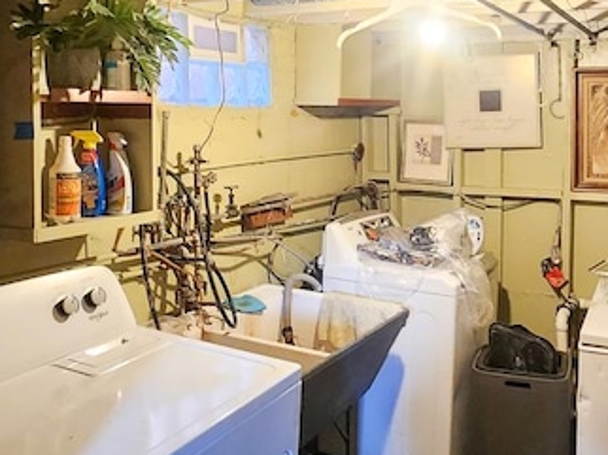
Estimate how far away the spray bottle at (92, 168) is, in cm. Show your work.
Endpoints: (87, 129), (96, 217)
Real size: about 27.5 cm
Size in pixels = sqrt((96 - 87)^2 + (217 - 129)^2) = 88 px
Focal length: about 700 px
Depth = focal length * real size / size in pixels = 700 * 27.5 / 88 = 218.8 cm
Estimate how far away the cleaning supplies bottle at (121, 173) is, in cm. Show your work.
Endpoints: (119, 132), (119, 215)
Real size: about 26.5 cm
Size in pixels = 215 - 132 = 83 px
Depth = focal length * real size / size in pixels = 700 * 26.5 / 83 = 223.5 cm
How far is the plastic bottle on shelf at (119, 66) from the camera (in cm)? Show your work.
Endpoints: (117, 46), (117, 91)
Real size: about 13.8 cm
Size in pixels = 91 - 46 = 45 px
Depth = focal length * real size / size in pixels = 700 * 13.8 / 45 = 214.7 cm
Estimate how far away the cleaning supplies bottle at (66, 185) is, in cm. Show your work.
Endpoints: (64, 134), (64, 223)
Real size: about 26.5 cm
Size in pixels = 223 - 134 = 89 px
Depth = focal length * real size / size in pixels = 700 * 26.5 / 89 = 208.4 cm
